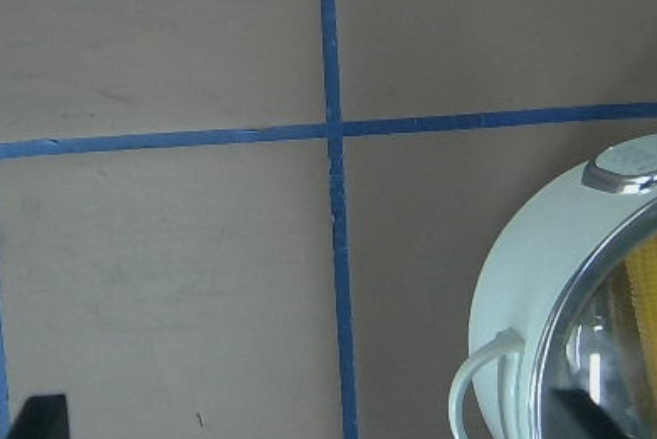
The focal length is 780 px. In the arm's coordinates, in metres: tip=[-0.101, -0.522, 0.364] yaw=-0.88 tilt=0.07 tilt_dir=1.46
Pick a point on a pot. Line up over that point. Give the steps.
Pot: at (538, 281)
Where the gripper would land: (284, 184)
Gap right in the image ≈ 0.134 m
Gap up in the image ≈ -0.039 m
Image right, in the arm's axes = (cos(yaw), sin(yaw)) = (cos(-0.88), sin(-0.88)) = (0.637, -0.771)
Image up, in the arm's axes = (-sin(yaw), cos(yaw)) = (0.771, 0.637)
Move = gap right × image right + gap up × image up = 0.134 × (0.637, -0.771) + (-0.039) × (0.771, 0.637) = (0.055, -0.128) m
Goal = tip + move = (-0.101, -0.522) + (0.055, -0.128) = (-0.046, -0.650) m
Length of the move = √(0.055² + (-0.128)²) = 0.139 m
Lined up before moving (within 0.02 m)? 0.139 ≥ 0.02, so no
